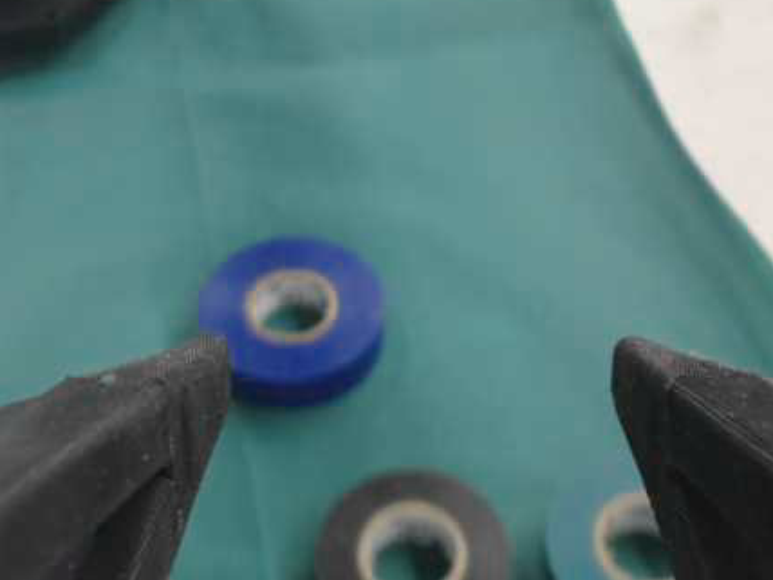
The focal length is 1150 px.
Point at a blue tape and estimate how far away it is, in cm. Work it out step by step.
Pixel: (282, 365)
Edge pixels: (199, 321), (381, 321)
Span in the image = 381 - 199 = 182 px
Physical span ≈ 7.2 cm
Depth = focal length · physical span / span in the image = 1150 · 7.2 / 182 = 45.5 cm
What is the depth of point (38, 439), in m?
0.11
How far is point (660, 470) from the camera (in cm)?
15.4
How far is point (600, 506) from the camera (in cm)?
40.3
